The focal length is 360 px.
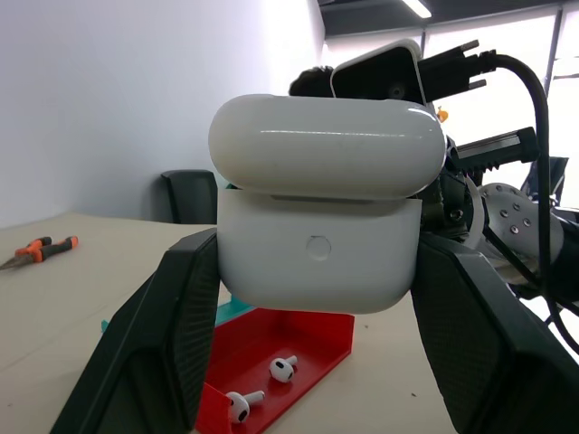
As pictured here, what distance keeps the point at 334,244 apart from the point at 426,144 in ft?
0.099

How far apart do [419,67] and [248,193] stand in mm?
113

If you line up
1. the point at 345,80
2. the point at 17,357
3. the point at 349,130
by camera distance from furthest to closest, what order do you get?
the point at 17,357
the point at 345,80
the point at 349,130

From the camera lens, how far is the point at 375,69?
0.522 feet

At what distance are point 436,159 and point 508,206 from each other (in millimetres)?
202

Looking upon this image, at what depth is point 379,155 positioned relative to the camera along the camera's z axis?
0.073m

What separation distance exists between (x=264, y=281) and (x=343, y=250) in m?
0.021

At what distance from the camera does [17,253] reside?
22.05 inches

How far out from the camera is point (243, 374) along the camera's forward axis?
0.955 ft

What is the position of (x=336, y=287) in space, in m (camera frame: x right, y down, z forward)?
(0.012, 0.017, 0.086)

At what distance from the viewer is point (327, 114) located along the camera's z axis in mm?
75

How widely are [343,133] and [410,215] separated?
27 millimetres

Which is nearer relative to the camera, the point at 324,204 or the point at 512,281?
the point at 324,204

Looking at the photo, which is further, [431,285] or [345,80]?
[345,80]

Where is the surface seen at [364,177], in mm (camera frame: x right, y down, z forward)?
(16, -9, 76)

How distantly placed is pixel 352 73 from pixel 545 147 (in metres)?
0.089

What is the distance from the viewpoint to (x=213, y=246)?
0.090 m

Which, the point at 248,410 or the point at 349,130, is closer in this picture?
the point at 349,130

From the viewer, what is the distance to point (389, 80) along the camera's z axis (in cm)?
15.9

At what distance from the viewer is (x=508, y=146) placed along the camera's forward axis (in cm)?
15.8

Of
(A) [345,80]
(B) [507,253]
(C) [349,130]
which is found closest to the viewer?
(C) [349,130]

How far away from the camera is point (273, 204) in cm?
8.5

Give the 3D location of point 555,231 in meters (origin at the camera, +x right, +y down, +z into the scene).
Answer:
(0.175, 0.009, 0.231)
